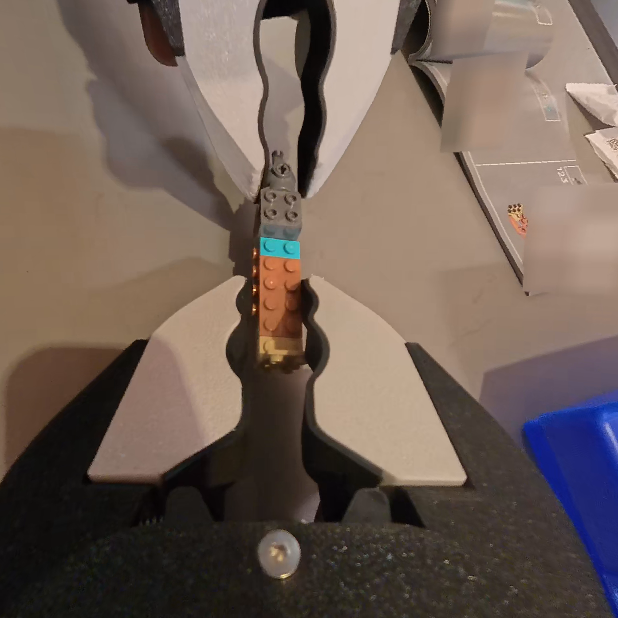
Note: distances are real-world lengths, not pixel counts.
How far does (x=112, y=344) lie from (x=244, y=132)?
9.4 centimetres

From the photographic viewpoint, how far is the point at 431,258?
21.6cm

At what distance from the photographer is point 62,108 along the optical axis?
6.30 inches

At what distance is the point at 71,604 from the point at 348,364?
65mm

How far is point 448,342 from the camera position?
200 mm

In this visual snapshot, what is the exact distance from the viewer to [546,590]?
0.175ft

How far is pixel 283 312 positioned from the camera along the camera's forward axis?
0.131 meters

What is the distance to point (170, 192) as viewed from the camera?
0.549 ft

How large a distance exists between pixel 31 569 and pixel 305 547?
0.039 meters

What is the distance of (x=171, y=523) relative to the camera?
0.178 feet

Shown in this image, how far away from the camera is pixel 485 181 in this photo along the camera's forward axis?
0.839 ft

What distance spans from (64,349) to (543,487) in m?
0.148

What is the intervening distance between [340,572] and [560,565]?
34 mm

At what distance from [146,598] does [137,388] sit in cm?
4.2

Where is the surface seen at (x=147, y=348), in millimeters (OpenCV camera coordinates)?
(-42, 10, 88)

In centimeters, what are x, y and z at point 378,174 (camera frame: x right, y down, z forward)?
(4.1, -8.4, 22.5)

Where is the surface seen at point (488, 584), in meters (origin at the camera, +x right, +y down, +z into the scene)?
(0.023, 0.036, 0.050)

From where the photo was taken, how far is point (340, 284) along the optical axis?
0.187m
